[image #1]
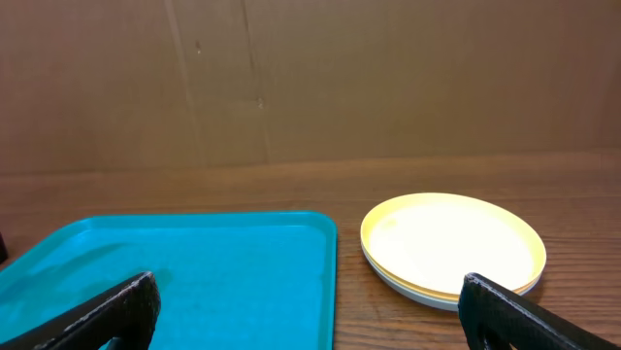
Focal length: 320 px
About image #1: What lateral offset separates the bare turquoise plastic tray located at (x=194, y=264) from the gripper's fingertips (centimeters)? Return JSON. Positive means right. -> {"right_cm": -14.1}
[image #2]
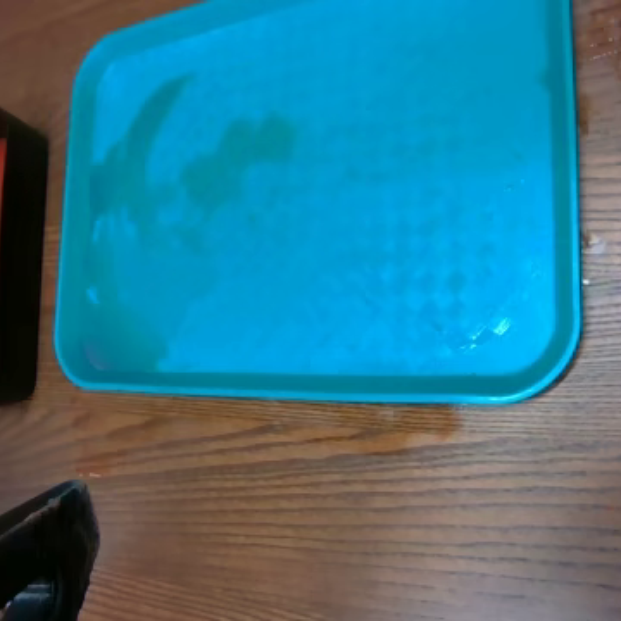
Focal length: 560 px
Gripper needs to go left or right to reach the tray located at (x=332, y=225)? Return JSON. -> {"estimate": "left"}
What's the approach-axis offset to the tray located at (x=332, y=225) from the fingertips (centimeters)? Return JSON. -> {"estimate_cm": 30.0}
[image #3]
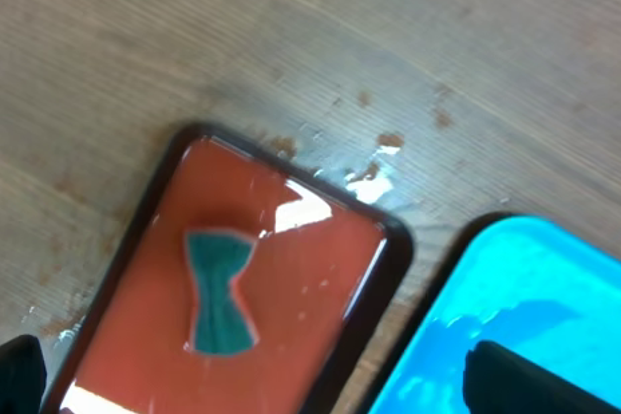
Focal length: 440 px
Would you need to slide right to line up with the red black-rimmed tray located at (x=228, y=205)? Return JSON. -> {"estimate": false}
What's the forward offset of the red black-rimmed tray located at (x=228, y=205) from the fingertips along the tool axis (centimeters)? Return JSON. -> {"estimate_cm": 22.5}
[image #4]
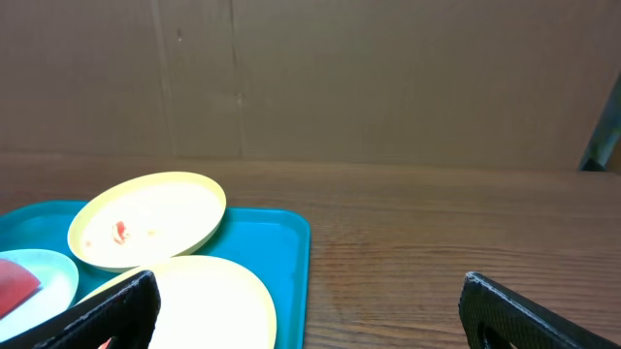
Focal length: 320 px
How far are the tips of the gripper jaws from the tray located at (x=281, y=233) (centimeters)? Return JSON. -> {"estimate_cm": 32.5}
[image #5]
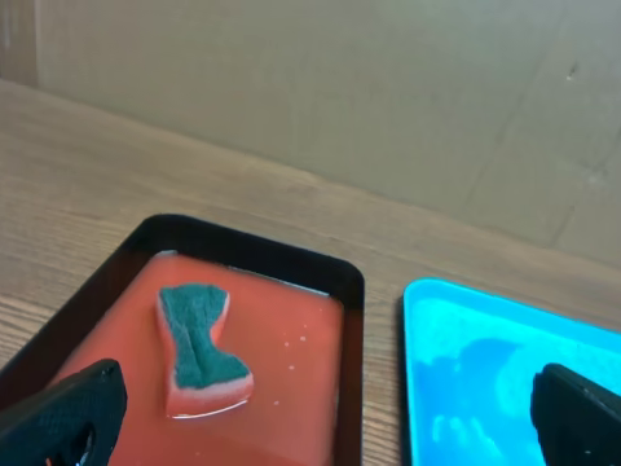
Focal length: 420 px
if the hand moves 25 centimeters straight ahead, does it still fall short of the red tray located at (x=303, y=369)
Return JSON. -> {"estimate": false}
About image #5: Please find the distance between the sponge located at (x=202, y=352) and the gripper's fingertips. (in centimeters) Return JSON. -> {"estimate_cm": 18.8}
